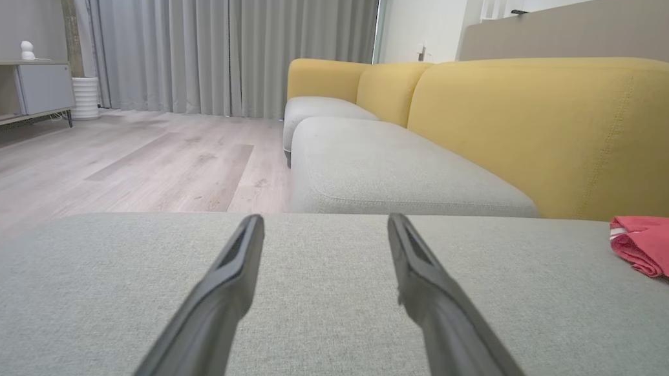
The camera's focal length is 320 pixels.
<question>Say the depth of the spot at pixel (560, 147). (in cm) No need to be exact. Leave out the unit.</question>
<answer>75</answer>
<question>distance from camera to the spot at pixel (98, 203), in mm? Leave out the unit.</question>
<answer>1219</answer>
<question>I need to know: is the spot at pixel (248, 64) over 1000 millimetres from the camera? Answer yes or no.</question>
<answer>yes</answer>
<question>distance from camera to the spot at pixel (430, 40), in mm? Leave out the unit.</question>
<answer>2169</answer>
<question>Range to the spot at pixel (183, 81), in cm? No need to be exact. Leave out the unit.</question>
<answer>334</answer>
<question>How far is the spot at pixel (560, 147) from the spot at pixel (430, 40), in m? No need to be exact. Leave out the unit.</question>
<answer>1.69</answer>
